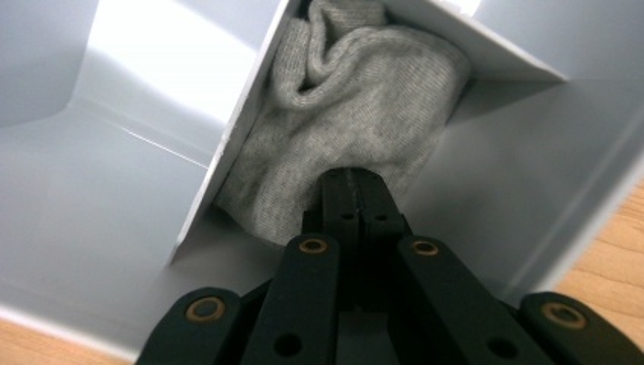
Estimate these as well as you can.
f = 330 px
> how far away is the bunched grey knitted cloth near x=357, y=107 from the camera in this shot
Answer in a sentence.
The bunched grey knitted cloth near x=357, y=107 lies at roughly 8.8 cm from the camera.
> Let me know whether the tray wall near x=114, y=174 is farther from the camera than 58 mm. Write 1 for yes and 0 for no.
1
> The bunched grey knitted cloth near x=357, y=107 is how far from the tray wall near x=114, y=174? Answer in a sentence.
The tray wall near x=114, y=174 and the bunched grey knitted cloth near x=357, y=107 are 7.3 cm apart.
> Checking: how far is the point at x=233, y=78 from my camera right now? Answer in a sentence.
Looking through the camera, the point at x=233, y=78 is about 11.6 cm away.
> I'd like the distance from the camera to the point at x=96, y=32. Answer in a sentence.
The distance from the camera to the point at x=96, y=32 is 10.9 cm.
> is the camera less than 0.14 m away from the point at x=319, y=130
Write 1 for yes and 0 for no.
1
